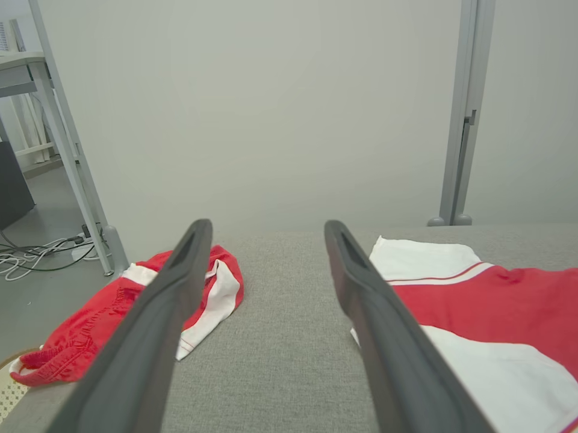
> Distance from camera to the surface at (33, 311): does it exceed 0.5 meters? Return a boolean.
True
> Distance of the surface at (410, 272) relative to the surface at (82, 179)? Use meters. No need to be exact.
Around 1.04 meters.
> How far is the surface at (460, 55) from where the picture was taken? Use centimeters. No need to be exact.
It's about 62 centimeters away.
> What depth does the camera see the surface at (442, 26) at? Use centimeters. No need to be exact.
The surface at (442, 26) sits about 60 centimeters away.
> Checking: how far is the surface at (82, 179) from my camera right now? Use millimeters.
It's about 948 millimeters away.
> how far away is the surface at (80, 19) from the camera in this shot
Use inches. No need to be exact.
The camera is 26 inches from the surface at (80, 19).
